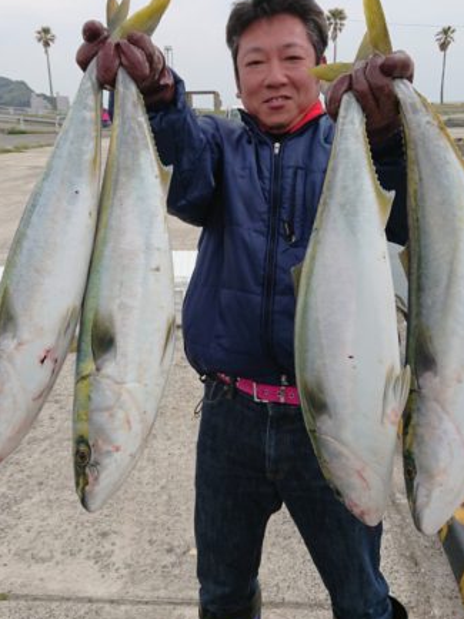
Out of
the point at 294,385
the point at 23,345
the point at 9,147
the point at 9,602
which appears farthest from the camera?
the point at 9,147

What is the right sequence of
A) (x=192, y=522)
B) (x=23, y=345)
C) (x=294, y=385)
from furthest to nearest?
(x=192, y=522) > (x=294, y=385) > (x=23, y=345)

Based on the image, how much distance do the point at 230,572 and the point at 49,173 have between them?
4.70 feet

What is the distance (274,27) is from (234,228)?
67 centimetres

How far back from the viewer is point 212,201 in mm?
2096

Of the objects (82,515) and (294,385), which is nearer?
(294,385)

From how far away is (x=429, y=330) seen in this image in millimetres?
1533

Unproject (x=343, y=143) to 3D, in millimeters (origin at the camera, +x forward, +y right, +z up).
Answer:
(1652, 302, 451)

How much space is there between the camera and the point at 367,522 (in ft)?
5.16

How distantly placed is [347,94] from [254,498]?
1300 millimetres

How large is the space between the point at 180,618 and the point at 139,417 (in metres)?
1.55

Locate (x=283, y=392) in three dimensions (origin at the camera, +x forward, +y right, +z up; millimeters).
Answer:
(1979, 163, -262)

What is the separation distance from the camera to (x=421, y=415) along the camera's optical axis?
150 centimetres

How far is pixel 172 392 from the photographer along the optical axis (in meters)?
4.83

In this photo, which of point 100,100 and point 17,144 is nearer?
point 100,100

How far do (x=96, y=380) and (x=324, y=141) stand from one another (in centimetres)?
107

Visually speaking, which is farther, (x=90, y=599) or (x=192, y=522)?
(x=192, y=522)

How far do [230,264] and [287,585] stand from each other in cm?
168

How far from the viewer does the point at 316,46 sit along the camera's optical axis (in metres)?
2.04

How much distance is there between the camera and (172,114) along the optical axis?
73.5 inches

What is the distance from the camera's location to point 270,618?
8.92ft

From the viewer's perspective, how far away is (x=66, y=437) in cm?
420

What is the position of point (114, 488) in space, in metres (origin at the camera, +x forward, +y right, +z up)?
(1.65, -0.30, -0.46)
